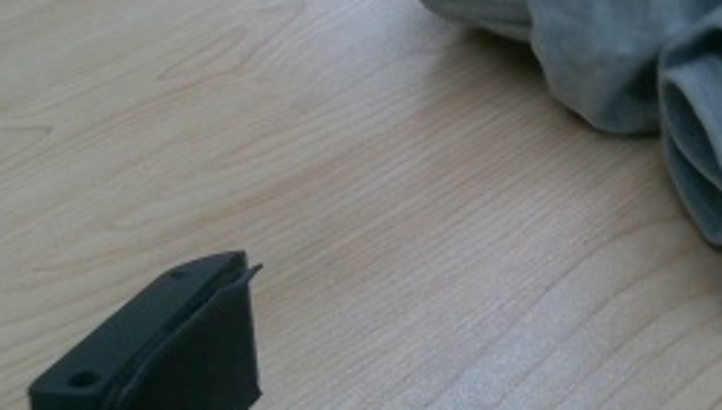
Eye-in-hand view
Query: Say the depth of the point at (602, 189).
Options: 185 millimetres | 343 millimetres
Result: 185 millimetres
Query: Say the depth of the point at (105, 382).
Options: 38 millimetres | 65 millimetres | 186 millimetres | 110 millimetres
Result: 65 millimetres
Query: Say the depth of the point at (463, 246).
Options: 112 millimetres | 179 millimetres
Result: 179 millimetres
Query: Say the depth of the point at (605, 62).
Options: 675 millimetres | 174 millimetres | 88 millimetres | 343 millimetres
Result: 174 millimetres
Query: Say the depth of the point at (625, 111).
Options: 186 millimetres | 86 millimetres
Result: 186 millimetres
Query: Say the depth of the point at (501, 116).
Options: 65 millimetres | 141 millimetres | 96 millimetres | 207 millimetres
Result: 207 millimetres
